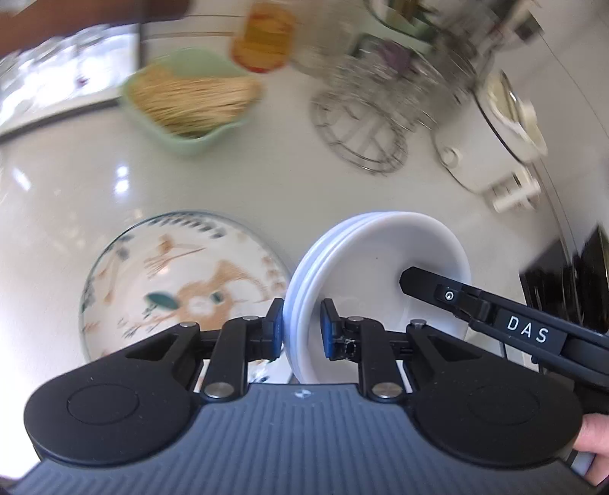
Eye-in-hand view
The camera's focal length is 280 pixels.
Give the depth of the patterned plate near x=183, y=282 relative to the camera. roughly 22.8 cm
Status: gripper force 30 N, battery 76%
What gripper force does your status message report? 30 N
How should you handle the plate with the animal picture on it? Gently, by its rim
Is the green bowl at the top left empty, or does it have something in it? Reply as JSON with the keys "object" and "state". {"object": "green bowl", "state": "has something in it"}
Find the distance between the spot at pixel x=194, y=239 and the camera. roughly 23.7 cm
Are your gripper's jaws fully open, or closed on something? Closed on white dishes
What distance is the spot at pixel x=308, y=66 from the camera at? roughly 42.0 cm
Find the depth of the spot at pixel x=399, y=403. roughly 5.6 cm
